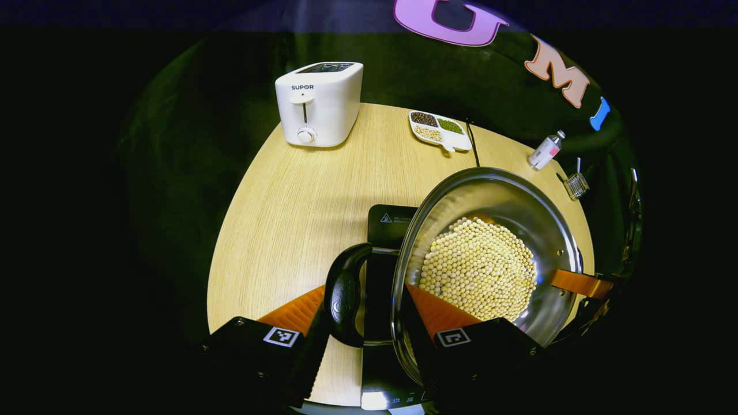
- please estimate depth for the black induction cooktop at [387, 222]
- The z-distance from the camera to the black induction cooktop at [387, 222] is 20.2cm.
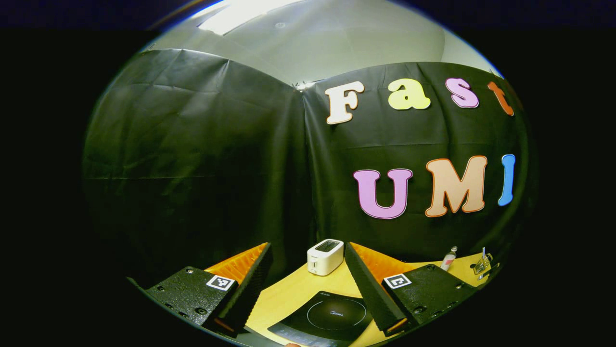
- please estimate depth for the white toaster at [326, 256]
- The z-distance from the camera to the white toaster at [326, 256] is 58.7cm.
